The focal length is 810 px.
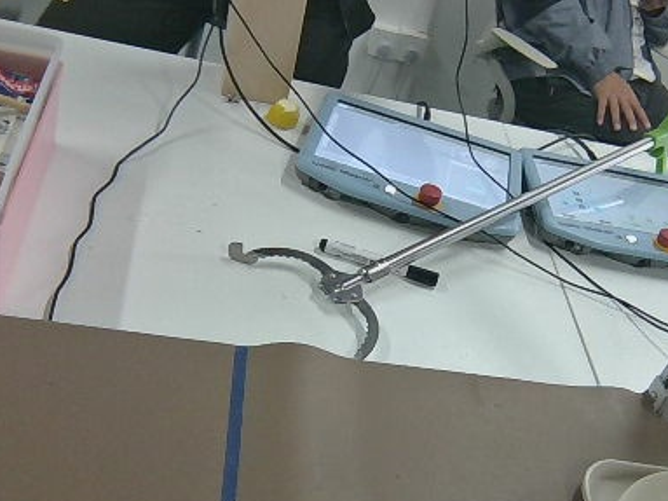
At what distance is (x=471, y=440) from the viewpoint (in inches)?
24.53

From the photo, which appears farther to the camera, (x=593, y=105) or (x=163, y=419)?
(x=593, y=105)

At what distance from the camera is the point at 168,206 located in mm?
948

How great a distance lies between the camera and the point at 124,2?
53.13 inches

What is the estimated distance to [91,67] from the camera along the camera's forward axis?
1.154 meters

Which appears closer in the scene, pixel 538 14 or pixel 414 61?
pixel 538 14

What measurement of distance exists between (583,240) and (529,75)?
104.0 centimetres

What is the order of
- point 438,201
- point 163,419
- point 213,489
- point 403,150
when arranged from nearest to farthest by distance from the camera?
1. point 213,489
2. point 163,419
3. point 438,201
4. point 403,150

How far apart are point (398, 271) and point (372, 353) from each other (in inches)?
5.76

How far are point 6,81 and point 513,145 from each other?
70.6cm

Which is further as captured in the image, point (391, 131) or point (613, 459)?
point (391, 131)

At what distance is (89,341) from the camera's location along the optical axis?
62.7cm

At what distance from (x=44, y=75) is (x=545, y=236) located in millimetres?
625

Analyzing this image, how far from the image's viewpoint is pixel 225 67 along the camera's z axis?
3.776 feet

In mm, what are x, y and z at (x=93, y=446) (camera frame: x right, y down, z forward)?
(-161, 131, 554)

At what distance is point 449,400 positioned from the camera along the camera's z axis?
65.3 centimetres

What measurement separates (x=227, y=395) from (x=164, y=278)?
271 mm

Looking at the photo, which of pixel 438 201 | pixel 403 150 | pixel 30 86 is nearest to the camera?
pixel 30 86

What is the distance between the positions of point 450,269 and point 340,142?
0.797ft

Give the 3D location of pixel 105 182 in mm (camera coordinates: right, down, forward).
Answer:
(-258, -76, 958)

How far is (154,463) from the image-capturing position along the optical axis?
1.808 feet

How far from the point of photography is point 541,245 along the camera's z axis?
41.70 inches

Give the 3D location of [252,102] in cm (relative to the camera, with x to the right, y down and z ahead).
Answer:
(-11.2, -20.5, 116.2)
